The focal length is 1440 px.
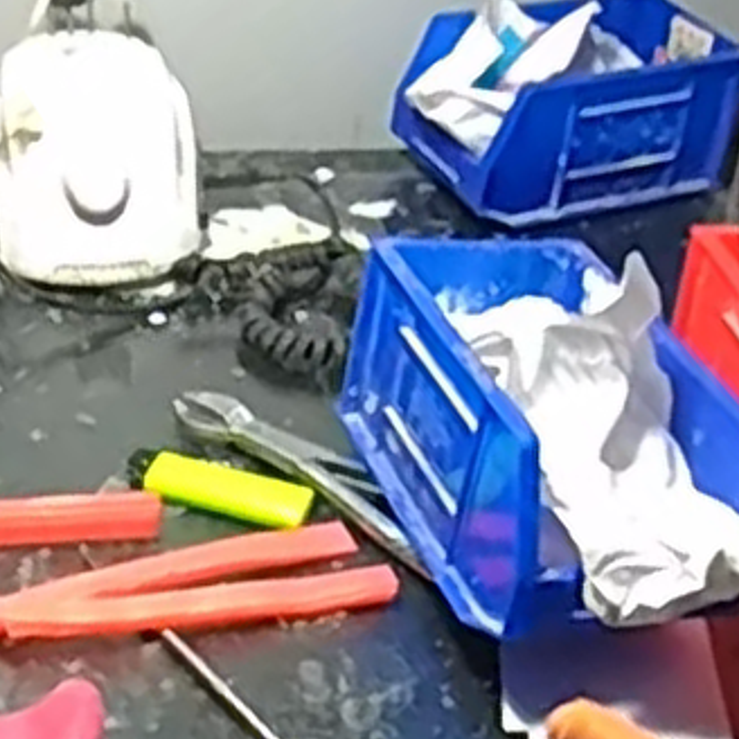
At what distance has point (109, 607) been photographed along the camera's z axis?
20.83 inches

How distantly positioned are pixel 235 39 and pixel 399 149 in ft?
0.382

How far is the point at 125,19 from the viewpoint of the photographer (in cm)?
78.8

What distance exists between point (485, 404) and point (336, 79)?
1.317 ft

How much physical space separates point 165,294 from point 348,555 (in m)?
0.208

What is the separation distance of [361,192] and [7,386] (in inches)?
10.04

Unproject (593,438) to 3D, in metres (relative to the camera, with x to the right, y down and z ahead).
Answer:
(0.080, 0.025, 0.517)

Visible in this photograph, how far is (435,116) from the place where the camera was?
75.4cm

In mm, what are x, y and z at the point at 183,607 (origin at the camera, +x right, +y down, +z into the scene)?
(-69, 89, 536)

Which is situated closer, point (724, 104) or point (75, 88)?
point (75, 88)

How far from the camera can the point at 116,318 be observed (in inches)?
27.36

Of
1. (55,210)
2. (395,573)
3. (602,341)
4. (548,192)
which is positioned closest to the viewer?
(602,341)

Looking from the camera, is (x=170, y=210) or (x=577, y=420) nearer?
(x=577, y=420)

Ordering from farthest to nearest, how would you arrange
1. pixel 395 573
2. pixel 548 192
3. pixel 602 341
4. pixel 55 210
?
pixel 548 192 → pixel 55 210 → pixel 395 573 → pixel 602 341

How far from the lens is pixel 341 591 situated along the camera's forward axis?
0.555m

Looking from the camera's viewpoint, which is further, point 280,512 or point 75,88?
point 75,88

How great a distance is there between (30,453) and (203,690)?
153mm

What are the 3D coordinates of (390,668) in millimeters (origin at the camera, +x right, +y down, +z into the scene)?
(8, 111, 533)

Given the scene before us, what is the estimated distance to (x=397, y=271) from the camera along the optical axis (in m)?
0.572

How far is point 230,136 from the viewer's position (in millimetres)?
863

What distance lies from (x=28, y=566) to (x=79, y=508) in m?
0.030

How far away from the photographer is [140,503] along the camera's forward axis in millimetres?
573

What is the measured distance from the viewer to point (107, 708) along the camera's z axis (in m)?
0.505
